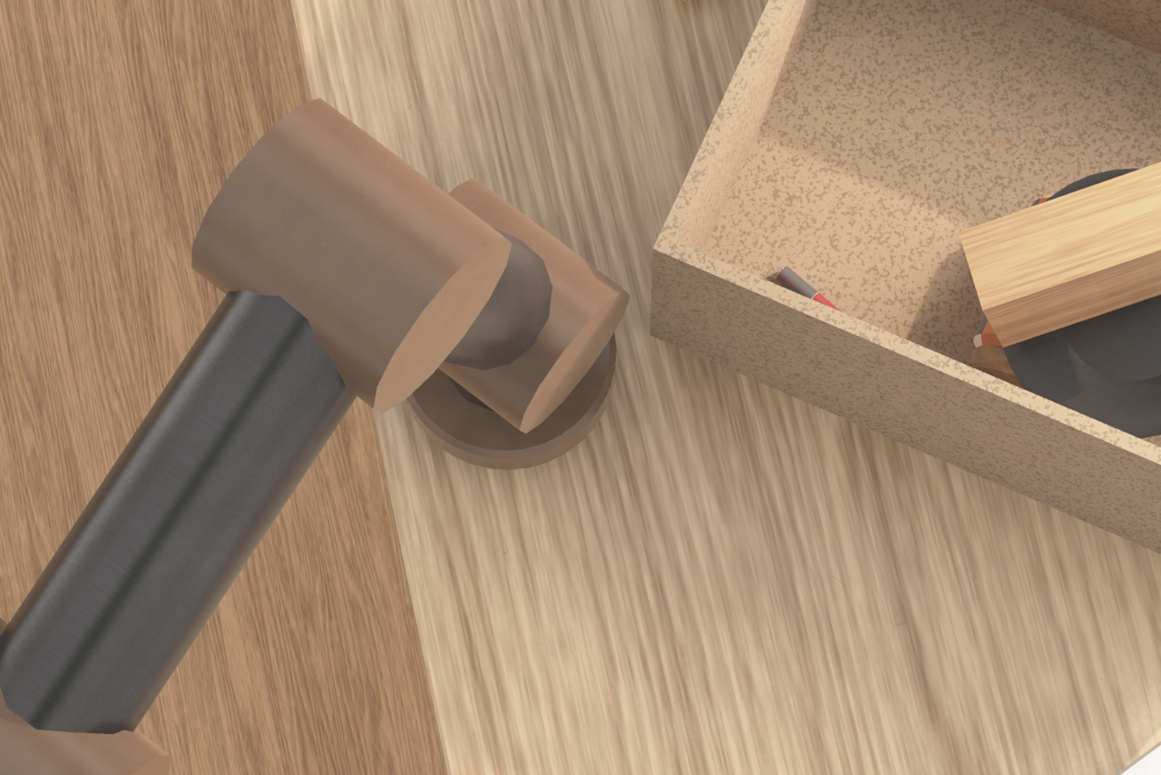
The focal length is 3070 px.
From where this photo was taken, how far away is the point at (279, 723)?
1: 24.27 m 2: 2.48 m 3: 5.31 m 4: 11.35 m
Answer: 2
Depth to the point at (137, 254), please.
1: 2.59 m 2: 1.77 m
Answer: 1
Give me the range from the camera to the point at (1105, 5).
1: 1.31 m 2: 1.86 m 3: 2.63 m
Answer: 2
If I'm looking through this camera, how far away is the point at (606, 370)?
1: 1.81 m 2: 3.71 m
Answer: 1
Find the distance between the point at (91, 590) and the camera.
1: 0.28 m 2: 1.37 m 3: 0.81 m 4: 0.48 m
Answer: 2
How far is the point at (486, 189) to the point at (1105, 5)?
1: 0.41 m 2: 0.84 m
Answer: 1
How far into the scene is the point at (354, 410), counting from the camera?
1: 1.38 m 2: 4.73 m 3: 2.55 m 4: 8.76 m
Answer: 3
I'd like to know the distance between the point at (354, 410) and the point at (137, 254).
1: 0.23 m 2: 0.06 m 3: 0.11 m
Answer: 1
